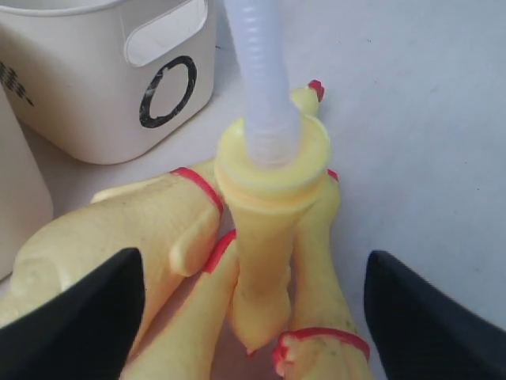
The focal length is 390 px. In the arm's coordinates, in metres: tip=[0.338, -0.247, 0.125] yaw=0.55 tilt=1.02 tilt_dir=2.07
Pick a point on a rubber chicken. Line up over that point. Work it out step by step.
Rubber chicken: pixel (322, 347)
Spot straight below the gripper: (231, 374)
Error right in the picture ~ 0.038 m
Error up in the picture ~ -0.001 m
Picture right, in the arm's axes = (cos(yaw), sin(yaw)) = (cos(0.55), sin(0.55)) = (0.853, 0.523)
Picture up, in the arm's axes = (-sin(yaw), cos(yaw)) = (-0.523, 0.853)
Move = error right * picture right + error up * picture up = 0.038 * (0.853, 0.523) + (-0.001) * (-0.523, 0.853) = (0.033, 0.019) m
Goal = tip + move = (0.338, -0.247) + (0.033, 0.019) = (0.371, -0.228) m
Distance to move = sqrt(0.033**2 + 0.019**2) = 0.038 m
Lined up before the move (within 0.02 m)? 0.038 >= 0.02, so no
